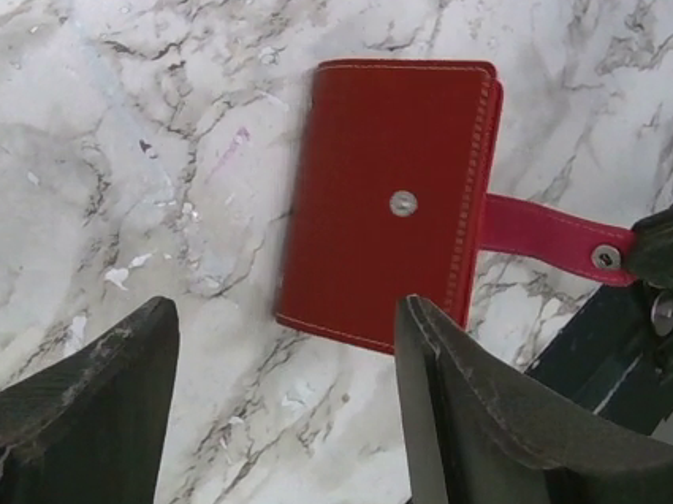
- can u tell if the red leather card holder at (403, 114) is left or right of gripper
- Right.
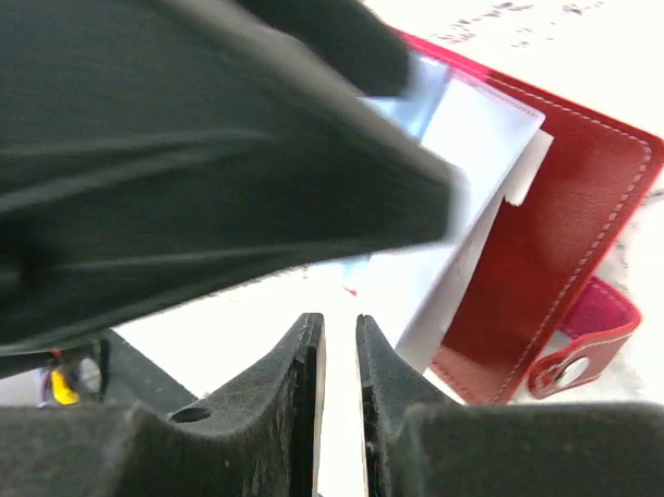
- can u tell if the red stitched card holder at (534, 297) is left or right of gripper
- Right.
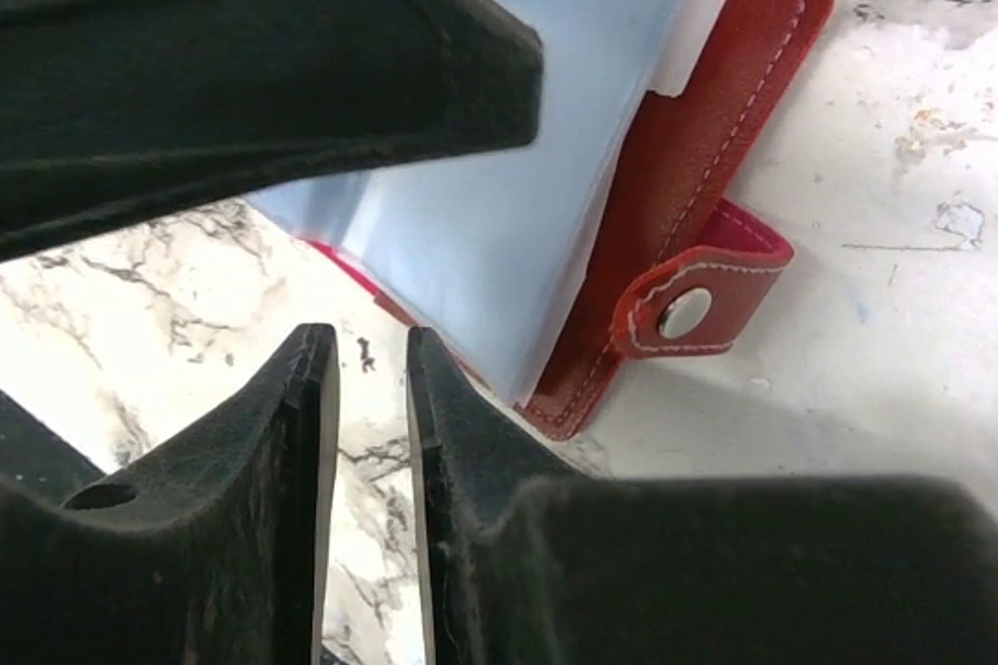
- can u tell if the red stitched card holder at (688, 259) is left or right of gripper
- Right.
